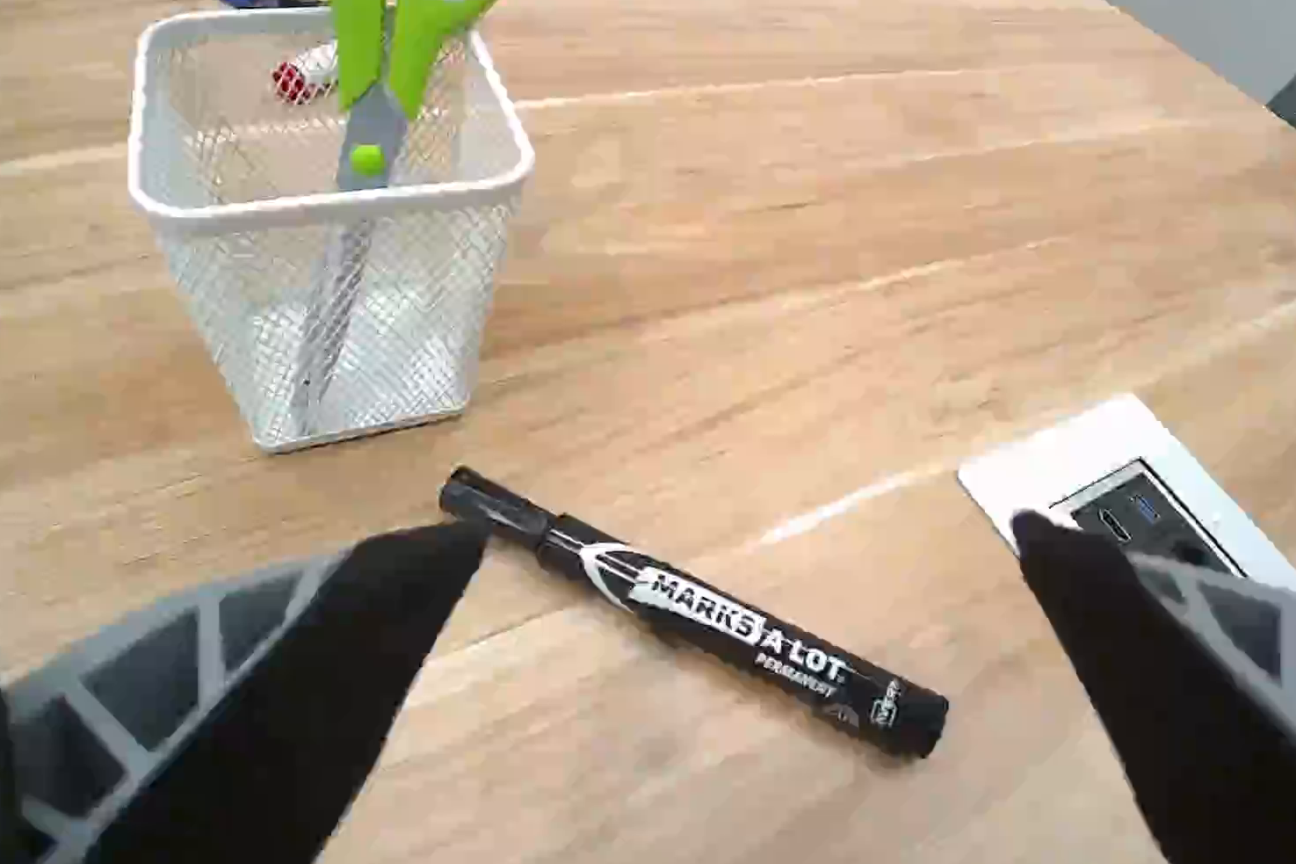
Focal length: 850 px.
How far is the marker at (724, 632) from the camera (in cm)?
25.2
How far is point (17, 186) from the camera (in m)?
0.309
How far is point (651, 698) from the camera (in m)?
0.239
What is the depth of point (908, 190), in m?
0.470
